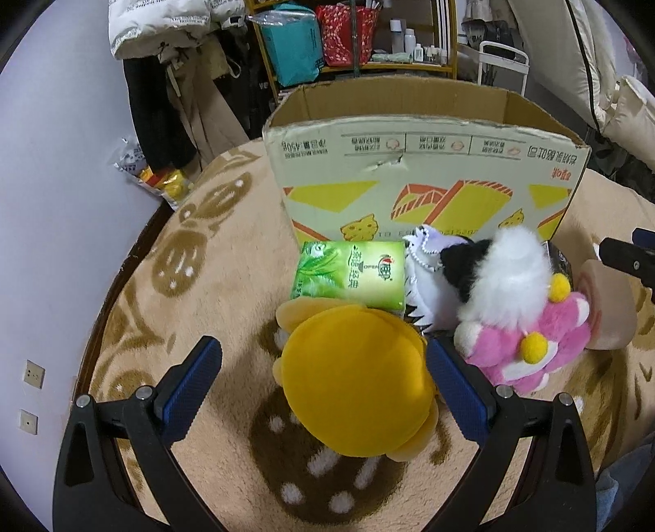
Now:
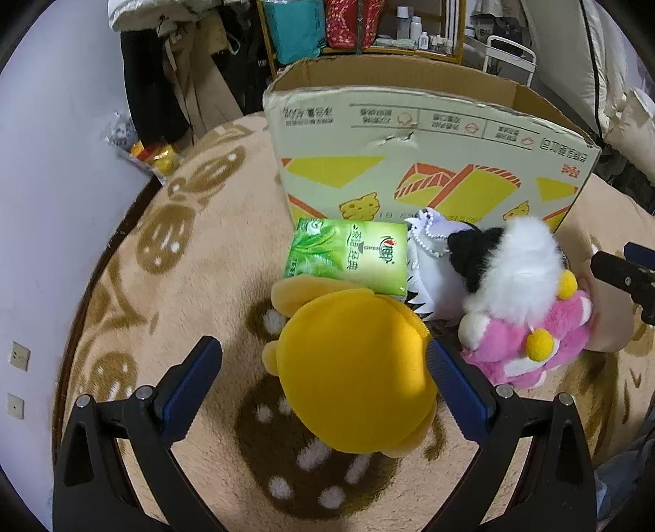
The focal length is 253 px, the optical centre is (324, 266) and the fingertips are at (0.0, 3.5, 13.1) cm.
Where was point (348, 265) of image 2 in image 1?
[350, 284]
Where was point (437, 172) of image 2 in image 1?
[428, 190]
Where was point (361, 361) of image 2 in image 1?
[359, 370]
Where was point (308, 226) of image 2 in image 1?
[312, 249]
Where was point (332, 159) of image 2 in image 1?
[330, 186]
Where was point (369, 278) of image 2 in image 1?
[369, 295]
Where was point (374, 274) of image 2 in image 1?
[374, 291]
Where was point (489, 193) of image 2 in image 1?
[482, 205]
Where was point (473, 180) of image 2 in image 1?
[464, 195]
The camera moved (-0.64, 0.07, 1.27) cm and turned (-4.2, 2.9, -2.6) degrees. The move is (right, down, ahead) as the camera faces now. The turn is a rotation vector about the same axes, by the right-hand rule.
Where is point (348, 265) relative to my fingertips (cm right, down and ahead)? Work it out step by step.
Same point in image 1: (350, 284)
Lens distortion: too large to triangulate
Estimated depth ≈ 14.7 cm
Right of the camera = (x − centre x) × depth / focal length = (348 − 324) × 14.7 / 253 = 1.4 cm
Down from the camera = (y − centre y) × depth / focal length = (265 − 266) × 14.7 / 253 = -0.1 cm
From the fingertips = (right, down, depth) − fingertips = (1.4, -0.1, 14.7) − (0.0, 3.5, 13.1) = (1.4, -3.6, 1.6) cm
Between the fingers? no
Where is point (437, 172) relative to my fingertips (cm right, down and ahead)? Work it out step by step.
Same point in image 1: (428, 190)
Lens distortion: too large to triangulate
Estimated depth ≈ 14.0 cm
Right of the camera ≈ 7.1 cm
Down from the camera ≈ -6.0 cm
From the fingertips = (right, down, depth) − fingertips = (7.1, -6.0, 14.0) − (0.0, 3.5, 13.1) = (7.1, -9.5, 0.9) cm
Between the fingers? no
